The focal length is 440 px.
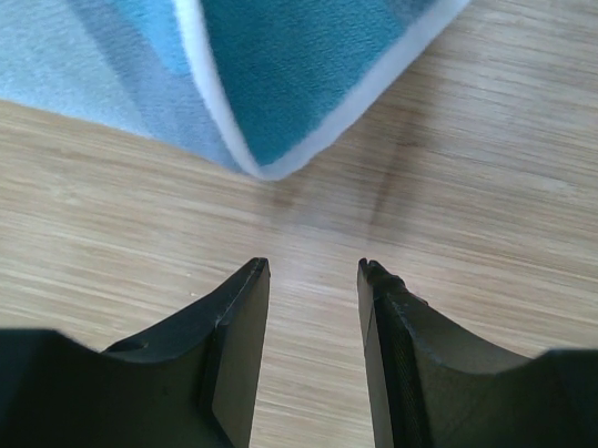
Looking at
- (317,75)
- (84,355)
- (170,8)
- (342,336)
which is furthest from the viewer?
(342,336)

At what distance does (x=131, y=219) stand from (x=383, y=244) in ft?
0.32

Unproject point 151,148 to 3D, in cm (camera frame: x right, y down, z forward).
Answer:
(-5.0, -2.6, 15.0)

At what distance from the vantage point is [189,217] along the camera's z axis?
6.60 inches

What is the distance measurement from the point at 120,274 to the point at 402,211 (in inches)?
5.05

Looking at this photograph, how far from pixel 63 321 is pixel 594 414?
0.25 m

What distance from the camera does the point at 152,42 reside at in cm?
10.2

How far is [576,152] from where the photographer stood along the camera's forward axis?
0.12m

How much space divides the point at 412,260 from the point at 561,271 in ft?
0.17

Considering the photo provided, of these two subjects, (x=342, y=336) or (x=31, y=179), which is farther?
(x=342, y=336)

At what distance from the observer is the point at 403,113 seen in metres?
0.12

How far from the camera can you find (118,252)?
18.8cm

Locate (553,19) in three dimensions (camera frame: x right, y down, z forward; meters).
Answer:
(0.062, -0.050, 0.101)

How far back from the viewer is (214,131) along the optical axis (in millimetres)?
108

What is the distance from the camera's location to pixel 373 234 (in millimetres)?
156

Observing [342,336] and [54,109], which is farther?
[342,336]

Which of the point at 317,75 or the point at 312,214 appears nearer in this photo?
the point at 317,75

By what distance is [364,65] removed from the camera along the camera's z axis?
4.41 inches

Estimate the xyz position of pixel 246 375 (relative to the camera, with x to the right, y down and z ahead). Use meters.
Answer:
(-0.013, 0.037, 0.107)

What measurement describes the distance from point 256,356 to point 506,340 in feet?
0.38

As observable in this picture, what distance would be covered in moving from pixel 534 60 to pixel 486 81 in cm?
1.2

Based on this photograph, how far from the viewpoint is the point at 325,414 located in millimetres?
244

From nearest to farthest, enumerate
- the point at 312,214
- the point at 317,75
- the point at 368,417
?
the point at 317,75, the point at 312,214, the point at 368,417
